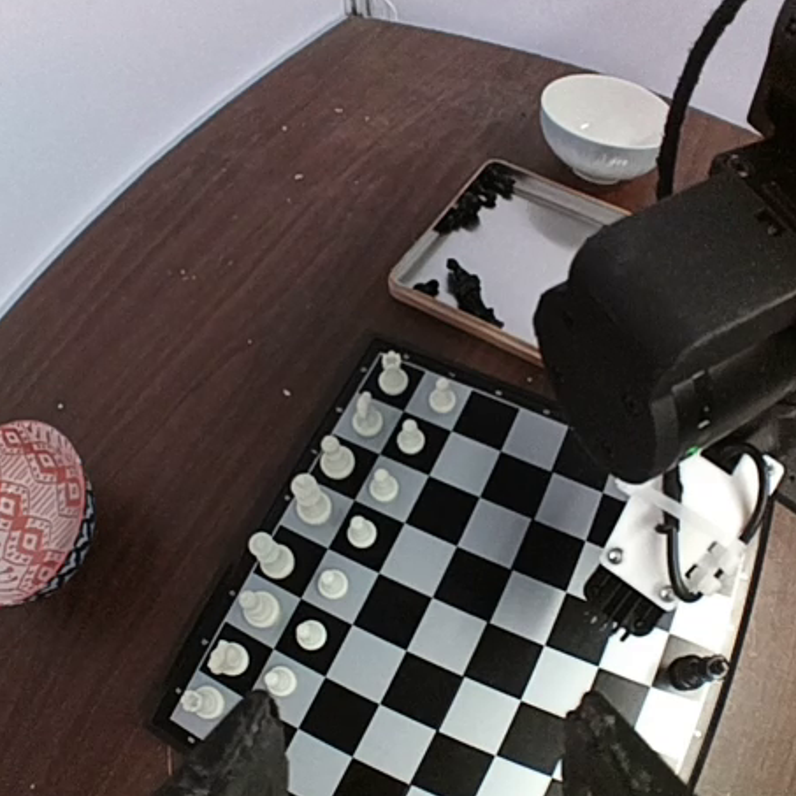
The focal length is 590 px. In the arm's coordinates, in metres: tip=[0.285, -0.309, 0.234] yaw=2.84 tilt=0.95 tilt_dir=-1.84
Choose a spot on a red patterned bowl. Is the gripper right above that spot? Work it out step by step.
Red patterned bowl: at (18, 499)
Going straight down, the gripper lands at: (438, 728)
Gap right in the picture ≈ -0.279 m
Gap up in the picture ≈ 0.115 m
Picture right, in the arm's axes = (cos(yaw), sin(yaw)) = (cos(2.84), sin(2.84)) = (-0.955, 0.297)
Picture up, in the arm's axes = (-sin(yaw), cos(yaw)) = (-0.297, -0.955)
Move = gap right × picture right + gap up × picture up = -0.279 × (-0.955, 0.297) + 0.115 × (-0.297, -0.955) = (0.232, -0.193) m
Target = tip + move = (0.285, -0.309) + (0.232, -0.193) = (0.517, -0.502) m
Length of the move = √(0.232² + (-0.193)²) = 0.302 m
Lined up (within 0.02 m)? 0.302 ≥ 0.02, so no
